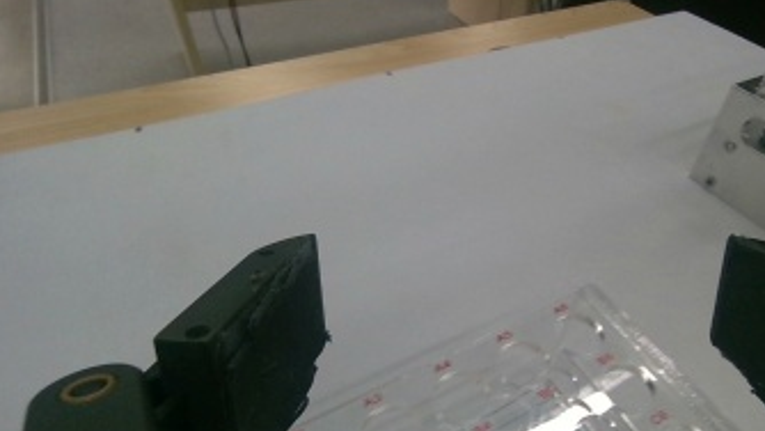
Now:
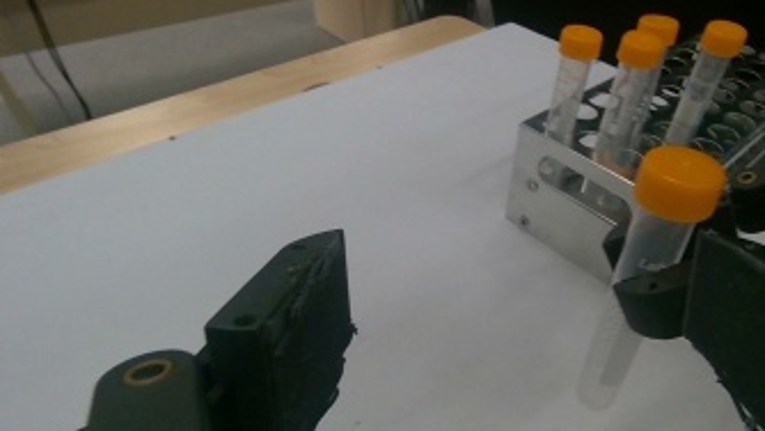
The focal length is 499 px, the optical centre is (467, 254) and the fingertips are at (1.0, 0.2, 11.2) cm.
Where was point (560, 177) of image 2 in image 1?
[759, 141]
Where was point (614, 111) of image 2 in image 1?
out of view
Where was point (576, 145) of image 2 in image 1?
out of view
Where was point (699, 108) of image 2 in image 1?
out of view
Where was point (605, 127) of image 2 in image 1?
out of view
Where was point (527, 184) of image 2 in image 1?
[724, 145]
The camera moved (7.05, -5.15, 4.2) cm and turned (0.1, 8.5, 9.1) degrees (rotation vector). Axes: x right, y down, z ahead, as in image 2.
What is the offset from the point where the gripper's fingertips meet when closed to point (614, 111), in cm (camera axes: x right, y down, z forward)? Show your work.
In image 1: out of view, so can't triangulate
Estimated depth ≈ 27.8 cm
Right of the camera = (x - centre x) · depth / focal length = (614 - 467) · 27.8 / 499 = 8.2 cm
Down from the camera = (y - centre y) · depth / focal length = (111 - 254) · 27.8 / 499 = -8.0 cm
Offset = (right, down, depth) - fingertips = (8.2, -8.0, 27.8) - (1.0, 0.2, 11.2) = (7.2, -8.2, 16.6) cm
Between the fingers? no
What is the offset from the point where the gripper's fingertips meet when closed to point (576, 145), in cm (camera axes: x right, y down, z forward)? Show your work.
In image 1: out of view, so can't triangulate
Estimated depth ≈ 27.8 cm
Right of the camera = (x - centre x) · depth / focal length = (576 - 467) · 27.8 / 499 = 6.1 cm
Down from the camera = (y - centre y) · depth / focal length = (145 - 254) · 27.8 / 499 = -6.1 cm
Offset = (right, down, depth) - fingertips = (6.1, -6.1, 27.8) - (1.0, 0.2, 11.2) = (5.1, -6.3, 16.6) cm
Between the fingers? no
